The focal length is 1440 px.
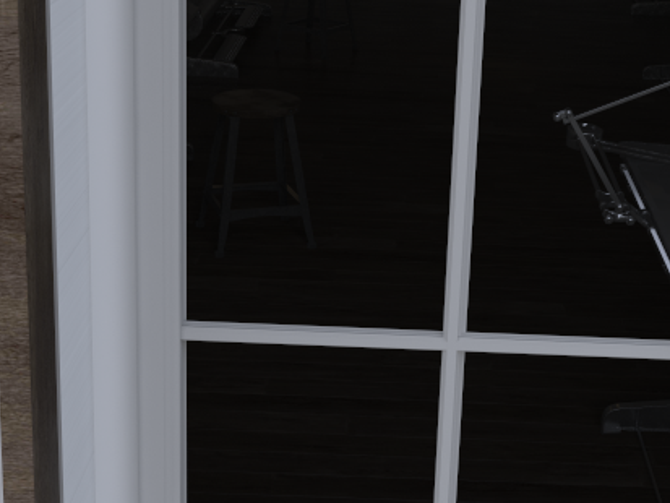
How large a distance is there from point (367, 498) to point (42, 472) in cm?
213

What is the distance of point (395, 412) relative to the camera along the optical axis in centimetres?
399

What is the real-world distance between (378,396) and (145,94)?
107 inches

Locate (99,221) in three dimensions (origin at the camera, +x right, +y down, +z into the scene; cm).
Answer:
(-23, -3, 146)

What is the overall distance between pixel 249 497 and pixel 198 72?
14.3 ft

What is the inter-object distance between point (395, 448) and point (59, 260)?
2.54m

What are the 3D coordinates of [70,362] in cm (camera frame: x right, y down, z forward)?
(-25, 11, 141)

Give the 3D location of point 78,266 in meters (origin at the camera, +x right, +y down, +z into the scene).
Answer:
(-0.25, 0.01, 1.42)

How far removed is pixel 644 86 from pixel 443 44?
140 cm

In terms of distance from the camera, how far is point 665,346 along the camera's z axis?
4.97ft

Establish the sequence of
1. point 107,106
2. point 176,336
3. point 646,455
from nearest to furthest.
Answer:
1. point 107,106
2. point 176,336
3. point 646,455

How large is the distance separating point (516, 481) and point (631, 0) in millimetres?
7239

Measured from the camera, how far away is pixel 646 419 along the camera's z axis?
3.90m

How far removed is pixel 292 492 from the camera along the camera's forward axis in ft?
11.7

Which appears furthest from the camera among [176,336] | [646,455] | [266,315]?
[266,315]

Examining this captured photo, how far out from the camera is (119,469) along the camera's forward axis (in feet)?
5.11

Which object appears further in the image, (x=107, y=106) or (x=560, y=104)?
(x=560, y=104)

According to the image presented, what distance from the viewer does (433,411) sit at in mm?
4001

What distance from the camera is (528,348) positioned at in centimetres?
152

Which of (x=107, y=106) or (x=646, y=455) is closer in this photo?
(x=107, y=106)

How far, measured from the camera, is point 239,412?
397cm

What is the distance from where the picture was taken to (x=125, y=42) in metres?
1.40
